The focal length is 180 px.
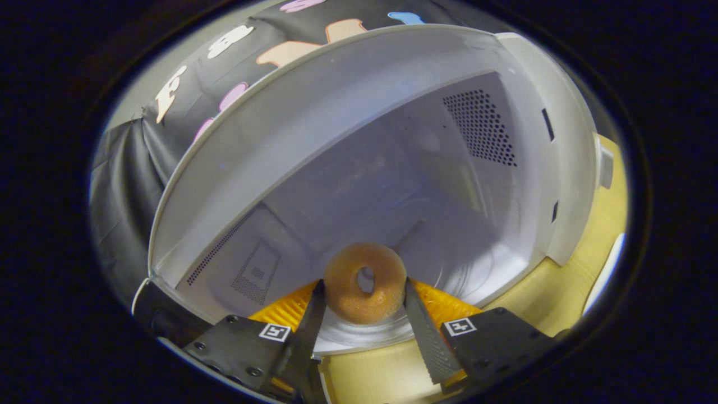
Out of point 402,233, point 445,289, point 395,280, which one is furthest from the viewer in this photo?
point 402,233

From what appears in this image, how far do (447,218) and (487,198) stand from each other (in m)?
0.09

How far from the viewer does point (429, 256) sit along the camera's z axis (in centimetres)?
20.1

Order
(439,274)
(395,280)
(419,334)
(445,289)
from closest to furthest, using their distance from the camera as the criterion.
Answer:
(419,334), (395,280), (445,289), (439,274)

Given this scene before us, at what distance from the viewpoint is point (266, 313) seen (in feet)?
0.24

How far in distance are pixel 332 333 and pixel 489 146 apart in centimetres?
25.2

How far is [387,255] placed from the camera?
13.1cm

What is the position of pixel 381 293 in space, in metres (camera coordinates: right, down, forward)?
(0.016, 0.068, 0.112)

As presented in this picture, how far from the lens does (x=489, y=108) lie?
6.7 centimetres

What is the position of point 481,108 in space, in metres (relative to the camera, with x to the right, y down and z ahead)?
(0.075, -0.068, 0.074)

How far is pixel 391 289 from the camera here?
113mm

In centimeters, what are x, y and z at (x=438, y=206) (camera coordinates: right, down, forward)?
(12.2, -0.2, 25.2)

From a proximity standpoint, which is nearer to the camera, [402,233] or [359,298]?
[359,298]

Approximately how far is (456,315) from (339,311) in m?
0.08

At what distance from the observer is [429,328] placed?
61 mm

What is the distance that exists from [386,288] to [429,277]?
0.09 meters

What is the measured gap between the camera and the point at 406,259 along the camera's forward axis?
0.22 metres

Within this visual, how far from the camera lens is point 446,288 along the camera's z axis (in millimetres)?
149

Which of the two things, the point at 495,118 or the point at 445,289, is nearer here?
the point at 495,118

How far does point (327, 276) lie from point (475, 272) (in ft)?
0.47

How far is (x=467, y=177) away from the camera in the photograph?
156 mm

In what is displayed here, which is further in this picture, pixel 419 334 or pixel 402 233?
pixel 402 233

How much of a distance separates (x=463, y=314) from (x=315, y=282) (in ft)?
0.34
